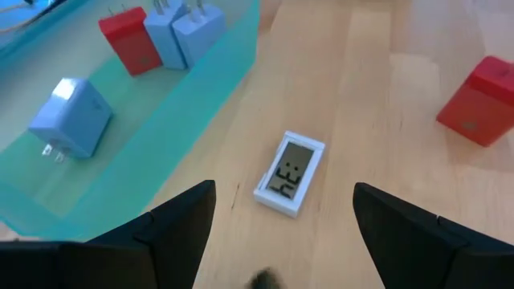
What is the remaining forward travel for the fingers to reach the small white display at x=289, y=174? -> roughly 0.087 metres
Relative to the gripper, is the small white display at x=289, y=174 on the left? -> nope
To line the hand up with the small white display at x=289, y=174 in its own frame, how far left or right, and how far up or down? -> right: 0.013 metres, then down: 0.034 metres
